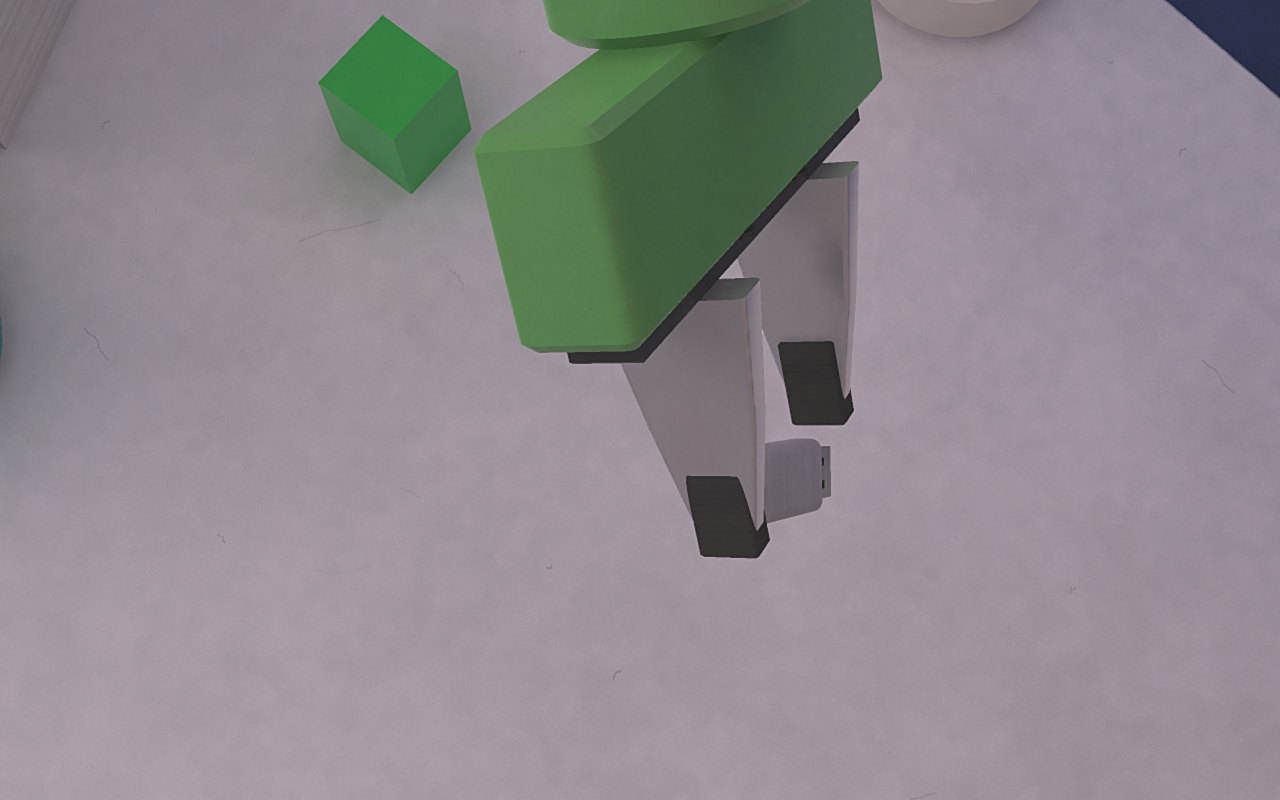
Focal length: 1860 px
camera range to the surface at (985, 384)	71.8 cm.
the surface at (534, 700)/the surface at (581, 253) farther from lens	The surface at (534, 700).
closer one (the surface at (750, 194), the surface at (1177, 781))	The surface at (750, 194).
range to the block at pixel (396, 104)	70.4 cm.
